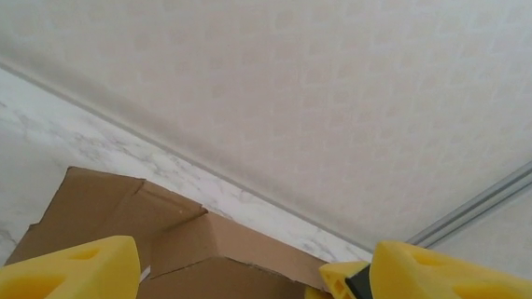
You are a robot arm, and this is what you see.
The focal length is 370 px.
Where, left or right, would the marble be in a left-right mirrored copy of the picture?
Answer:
right
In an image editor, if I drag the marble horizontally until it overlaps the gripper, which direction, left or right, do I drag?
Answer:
right
